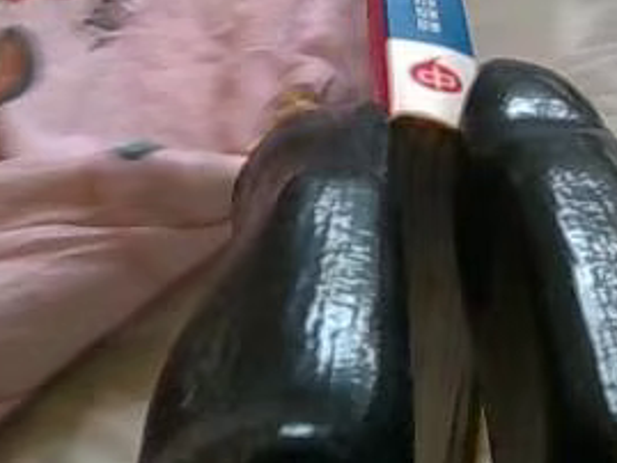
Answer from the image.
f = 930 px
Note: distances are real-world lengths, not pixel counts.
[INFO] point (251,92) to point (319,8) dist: 0.077 meters
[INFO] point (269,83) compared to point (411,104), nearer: Point (411,104)
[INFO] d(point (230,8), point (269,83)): 0.080 meters
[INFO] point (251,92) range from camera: 0.499 meters
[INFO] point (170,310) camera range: 0.446 meters
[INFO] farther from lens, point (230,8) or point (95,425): Point (230,8)
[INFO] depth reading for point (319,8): 0.534 meters
